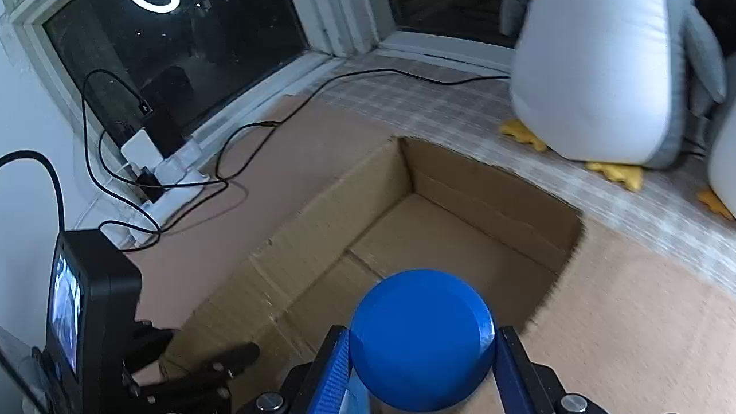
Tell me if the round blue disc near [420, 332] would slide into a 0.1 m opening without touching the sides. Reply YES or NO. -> YES
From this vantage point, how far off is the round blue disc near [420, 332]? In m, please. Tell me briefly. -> Roughly 0.112 m.
